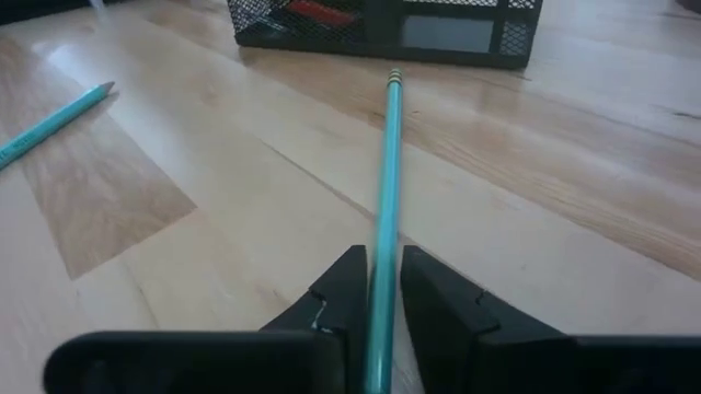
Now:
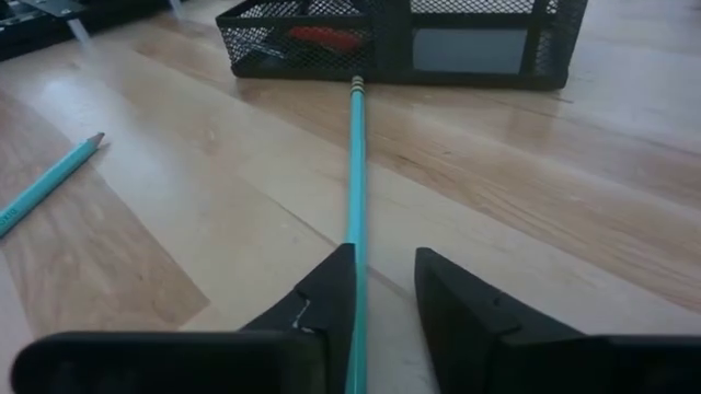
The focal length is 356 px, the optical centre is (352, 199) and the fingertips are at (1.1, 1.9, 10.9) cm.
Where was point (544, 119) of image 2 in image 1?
[511, 94]
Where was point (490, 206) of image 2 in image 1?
[444, 151]
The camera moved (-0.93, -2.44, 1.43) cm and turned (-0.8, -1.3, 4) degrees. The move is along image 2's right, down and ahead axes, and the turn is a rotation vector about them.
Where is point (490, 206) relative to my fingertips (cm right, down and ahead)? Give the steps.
Match in image 1: (444, 151)
Lens distortion: small
Without the rotation = (444, 151) rotated by (0.8, 1.3, -4) degrees = (449, 139)
Parallax in y = 139 - 206 = -67 px
Pixels from centre = 139 - 199 = -60 px
Depth = (focal length × move down - pixels from centre × move ahead) / parallax = (356 × (-2.44) - (-60) × 1.43) / (-67) = (-868.64 - (-85.8)) / (-67) = -782.84 / (-67) = 11.7 cm
Right of the camera = (x - centre x) × depth / focal length = (490 - 352) × 11.7 / 356 = 4.5 cm
Down from the camera = (y - centre y) × depth / focal length = (206 - 199) × 11.7 / 356 = 0.2 cm
From the fingertips = (right, down, depth) - fingertips = (4.5, 0.2, 11.7) - (1.1, 1.9, 10.9) = (3.4, -1.7, 0.8) cm
Between the fingers? maybe
